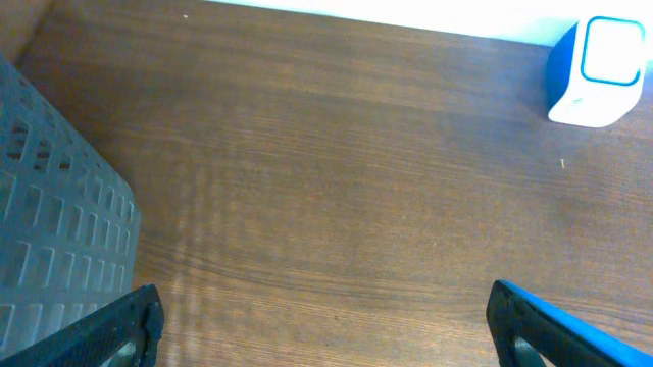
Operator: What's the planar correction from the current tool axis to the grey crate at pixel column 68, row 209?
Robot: 20.8cm to the left and 6.2cm down
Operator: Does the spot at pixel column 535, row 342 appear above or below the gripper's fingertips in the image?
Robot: below
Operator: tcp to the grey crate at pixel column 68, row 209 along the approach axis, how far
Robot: 15.7cm
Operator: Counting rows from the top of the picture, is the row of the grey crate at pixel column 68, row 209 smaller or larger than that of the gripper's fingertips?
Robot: smaller
